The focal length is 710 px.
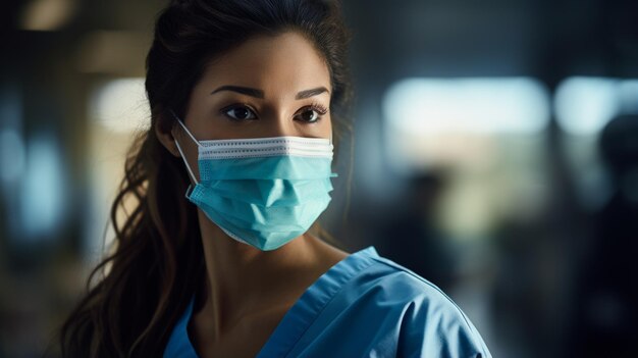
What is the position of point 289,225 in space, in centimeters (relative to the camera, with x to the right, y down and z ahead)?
(-5, 8, 124)

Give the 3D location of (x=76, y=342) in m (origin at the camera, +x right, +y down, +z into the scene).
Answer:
(-0.55, 0.37, 1.59)

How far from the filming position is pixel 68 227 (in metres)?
3.22

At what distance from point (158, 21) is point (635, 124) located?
7.30 ft

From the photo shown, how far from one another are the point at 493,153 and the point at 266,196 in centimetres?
196

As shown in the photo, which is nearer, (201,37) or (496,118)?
(201,37)

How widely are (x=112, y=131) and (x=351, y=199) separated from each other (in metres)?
1.14

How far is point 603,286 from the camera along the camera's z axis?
295 cm

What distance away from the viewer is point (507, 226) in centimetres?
299

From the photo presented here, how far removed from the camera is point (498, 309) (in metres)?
3.00

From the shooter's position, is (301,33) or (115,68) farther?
(115,68)

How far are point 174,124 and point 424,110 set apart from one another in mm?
1793

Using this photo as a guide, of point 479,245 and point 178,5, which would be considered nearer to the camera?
point 178,5

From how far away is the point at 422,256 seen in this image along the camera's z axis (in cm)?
301

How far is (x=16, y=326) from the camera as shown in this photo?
3.23 m

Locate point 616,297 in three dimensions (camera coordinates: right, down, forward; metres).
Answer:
(1.24, 0.49, 2.94)

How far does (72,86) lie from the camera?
3217mm

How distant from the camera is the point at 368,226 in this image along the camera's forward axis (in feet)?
9.89

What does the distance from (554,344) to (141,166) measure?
6.96 ft

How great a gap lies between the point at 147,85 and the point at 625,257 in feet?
7.43

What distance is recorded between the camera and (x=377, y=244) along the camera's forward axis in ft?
9.93
